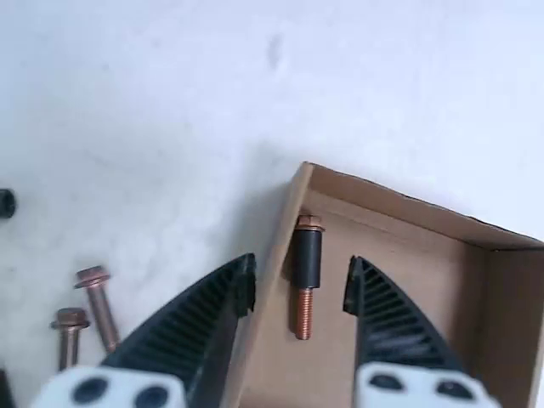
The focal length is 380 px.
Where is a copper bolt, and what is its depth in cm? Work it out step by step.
Position in the image: (91, 278)
Endpoints: (90, 268), (101, 339)
Apparent size = √((101 - 90)² + (339 - 268)²) = 72 px
Real size ≈ 4.1 cm
Depth = focal length × real size / apparent size = 380 × 4.1 / 72 = 21.6 cm
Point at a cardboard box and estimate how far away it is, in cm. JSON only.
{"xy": [473, 274], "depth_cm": 25.4}
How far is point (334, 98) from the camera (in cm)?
25.6
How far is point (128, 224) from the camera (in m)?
0.233
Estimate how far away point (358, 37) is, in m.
0.262
